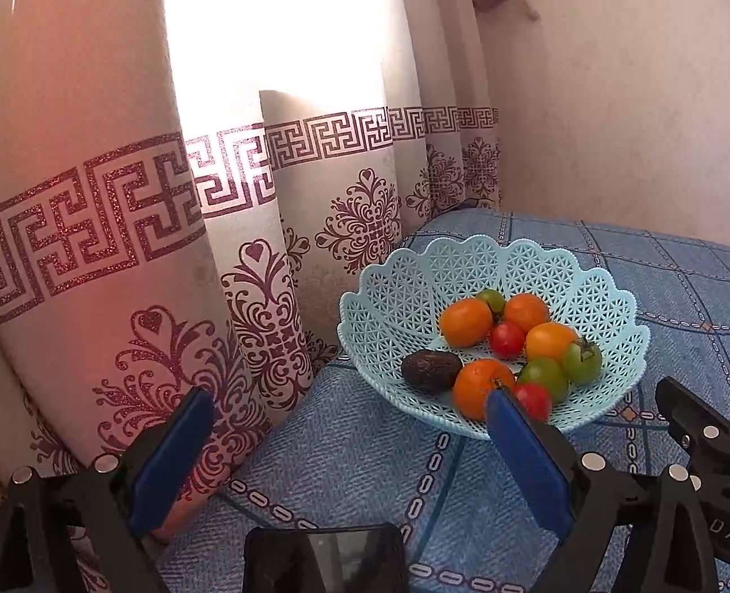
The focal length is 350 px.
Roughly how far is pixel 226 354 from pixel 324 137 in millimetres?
276

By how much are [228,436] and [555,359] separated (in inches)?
8.33

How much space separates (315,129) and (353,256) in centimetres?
15.5

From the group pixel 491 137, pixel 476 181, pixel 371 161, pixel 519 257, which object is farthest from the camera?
pixel 476 181

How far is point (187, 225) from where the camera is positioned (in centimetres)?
13.2

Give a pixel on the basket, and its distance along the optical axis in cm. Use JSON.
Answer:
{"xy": [407, 286], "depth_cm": 29.4}

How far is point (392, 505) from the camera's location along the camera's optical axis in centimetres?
15.8

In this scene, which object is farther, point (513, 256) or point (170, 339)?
point (513, 256)

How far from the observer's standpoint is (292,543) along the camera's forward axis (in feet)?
0.445

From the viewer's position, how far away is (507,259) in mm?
298

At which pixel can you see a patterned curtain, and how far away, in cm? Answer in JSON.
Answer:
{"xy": [125, 208], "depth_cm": 11.0}

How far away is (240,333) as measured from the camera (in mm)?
221

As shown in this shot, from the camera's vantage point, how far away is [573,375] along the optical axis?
18.4 cm

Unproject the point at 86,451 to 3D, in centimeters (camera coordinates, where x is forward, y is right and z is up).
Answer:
(12.3, -14.4, -8.2)

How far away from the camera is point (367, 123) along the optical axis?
0.352m

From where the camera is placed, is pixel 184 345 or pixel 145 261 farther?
pixel 184 345

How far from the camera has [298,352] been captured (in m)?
0.246

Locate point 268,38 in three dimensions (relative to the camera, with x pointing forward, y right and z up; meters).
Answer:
(0.281, -0.098, 0.273)

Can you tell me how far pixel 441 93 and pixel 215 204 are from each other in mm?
518
